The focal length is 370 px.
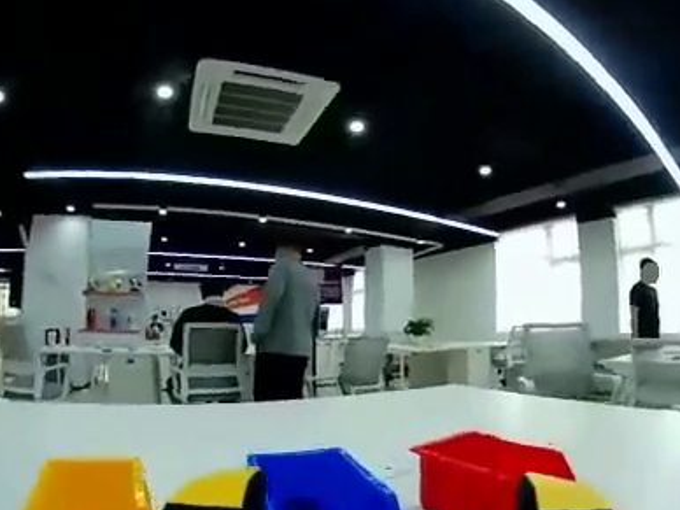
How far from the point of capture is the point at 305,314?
254.9 centimetres

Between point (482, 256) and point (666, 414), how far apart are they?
5045 mm

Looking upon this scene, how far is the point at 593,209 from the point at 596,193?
0.988 feet

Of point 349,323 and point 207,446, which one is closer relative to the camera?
point 207,446

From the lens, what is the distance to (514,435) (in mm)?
607

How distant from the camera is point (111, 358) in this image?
8.375 feet

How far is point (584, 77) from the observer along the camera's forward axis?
7.211ft

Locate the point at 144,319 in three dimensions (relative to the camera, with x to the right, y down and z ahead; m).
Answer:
(-2.066, 0.604, 3.465)

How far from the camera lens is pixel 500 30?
1946 mm

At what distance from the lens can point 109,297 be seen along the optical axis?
3.339 meters

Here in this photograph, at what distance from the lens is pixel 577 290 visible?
13.705 ft

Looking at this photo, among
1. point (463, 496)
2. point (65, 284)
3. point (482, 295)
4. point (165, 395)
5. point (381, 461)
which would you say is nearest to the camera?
point (463, 496)

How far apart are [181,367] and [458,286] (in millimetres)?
4394

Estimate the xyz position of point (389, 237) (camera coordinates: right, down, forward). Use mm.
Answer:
(752, -268, 5593)

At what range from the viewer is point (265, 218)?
528.6cm

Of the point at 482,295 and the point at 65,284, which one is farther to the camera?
the point at 482,295

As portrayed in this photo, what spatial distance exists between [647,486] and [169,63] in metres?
3.009

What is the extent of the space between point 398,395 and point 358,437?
0.490 metres

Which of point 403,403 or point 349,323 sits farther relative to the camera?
point 349,323

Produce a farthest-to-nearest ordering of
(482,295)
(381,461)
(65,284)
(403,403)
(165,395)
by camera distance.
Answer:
(482,295) → (65,284) → (165,395) → (403,403) → (381,461)

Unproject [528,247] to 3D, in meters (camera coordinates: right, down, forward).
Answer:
(2.725, -0.166, 4.918)

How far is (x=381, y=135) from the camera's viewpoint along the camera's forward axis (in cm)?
345.2

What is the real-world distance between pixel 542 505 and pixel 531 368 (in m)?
2.245
